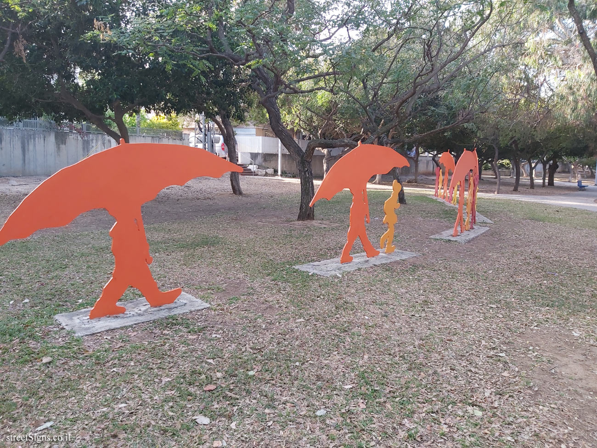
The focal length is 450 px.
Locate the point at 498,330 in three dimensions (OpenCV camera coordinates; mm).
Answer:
(2101, 1117, 4727)

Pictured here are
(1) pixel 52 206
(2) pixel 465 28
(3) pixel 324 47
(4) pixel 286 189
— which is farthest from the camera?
(4) pixel 286 189

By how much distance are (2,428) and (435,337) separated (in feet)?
11.9

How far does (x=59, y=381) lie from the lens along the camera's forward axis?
3430mm

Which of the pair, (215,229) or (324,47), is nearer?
(324,47)

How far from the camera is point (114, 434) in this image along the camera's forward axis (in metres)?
2.83

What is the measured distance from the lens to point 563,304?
18.5 ft

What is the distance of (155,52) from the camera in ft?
32.9

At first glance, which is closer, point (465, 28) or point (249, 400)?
point (249, 400)

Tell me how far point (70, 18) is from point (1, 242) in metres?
9.59

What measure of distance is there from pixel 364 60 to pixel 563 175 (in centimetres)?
5352

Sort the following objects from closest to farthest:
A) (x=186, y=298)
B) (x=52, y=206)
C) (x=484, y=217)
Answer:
(x=52, y=206), (x=186, y=298), (x=484, y=217)

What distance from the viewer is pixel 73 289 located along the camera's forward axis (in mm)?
5617

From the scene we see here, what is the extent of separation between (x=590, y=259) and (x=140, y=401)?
8.25 metres

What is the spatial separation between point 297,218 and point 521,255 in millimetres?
5395

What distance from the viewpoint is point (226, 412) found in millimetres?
3105

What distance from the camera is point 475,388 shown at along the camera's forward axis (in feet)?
11.5

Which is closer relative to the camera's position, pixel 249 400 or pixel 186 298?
pixel 249 400

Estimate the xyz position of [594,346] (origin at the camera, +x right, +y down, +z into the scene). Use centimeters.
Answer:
(293, 121, 443)

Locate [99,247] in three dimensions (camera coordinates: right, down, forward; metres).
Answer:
(-3.61, 0.43, 8.16)

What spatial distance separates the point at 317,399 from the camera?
10.8 ft

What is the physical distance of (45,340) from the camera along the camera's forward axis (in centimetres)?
411

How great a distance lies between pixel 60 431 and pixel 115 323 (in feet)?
5.52
